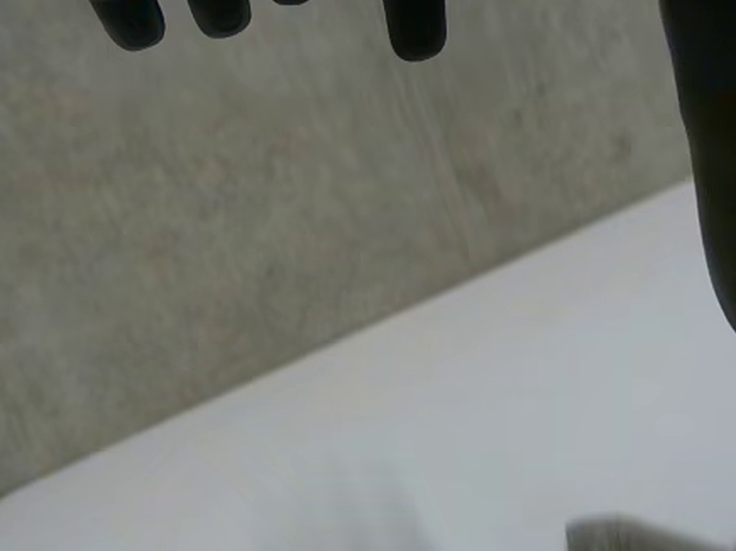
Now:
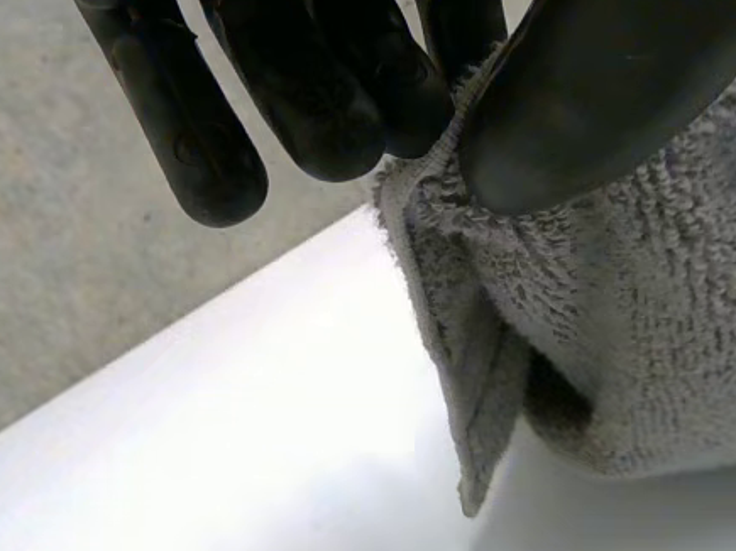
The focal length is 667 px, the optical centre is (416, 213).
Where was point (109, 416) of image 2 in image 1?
[208, 455]
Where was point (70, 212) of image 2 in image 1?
[205, 259]
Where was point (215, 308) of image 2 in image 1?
[317, 363]
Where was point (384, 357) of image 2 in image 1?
[449, 469]
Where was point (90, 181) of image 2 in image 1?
[225, 234]
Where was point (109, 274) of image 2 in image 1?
[230, 317]
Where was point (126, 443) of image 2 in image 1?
[216, 489]
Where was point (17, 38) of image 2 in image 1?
[182, 105]
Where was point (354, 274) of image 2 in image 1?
[444, 362]
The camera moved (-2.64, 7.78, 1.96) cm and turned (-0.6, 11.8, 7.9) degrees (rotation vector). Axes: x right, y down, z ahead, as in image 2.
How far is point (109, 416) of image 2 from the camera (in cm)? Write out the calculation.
In image 1: (208, 455)
Lens distortion: small
With the camera's turn undone = (208, 455) rotated by (0.6, -11.8, -7.9) degrees = (86, 506)
Parallax in y = 506 - 416 = 90 px
Pixels from centre = 506 - 213 = 293 px
Depth = (focal length * move down - pixels from centre * move ahead) / parallax = (667 * 7.78 - 293 * 1.96) / 90 = (5189.26 - 574.28) / 90 = 4614.98 / 90 = 51.3 cm
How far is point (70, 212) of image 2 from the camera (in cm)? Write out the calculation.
In image 1: (205, 259)
Lens distortion: small
With the camera's turn undone = (205, 259) rotated by (0.6, -11.8, -7.9) degrees = (51, 297)
Parallax in y = 297 - 212 = 85 px
Pixels from centre = 297 - 213 = 84 px
Depth = (focal length * move down - pixels from centre * move ahead) / parallax = (667 * 7.78 - 84 * 1.96) / 85 = (5189.26 - 164.64) / 85 = 5024.62 / 85 = 59.1 cm
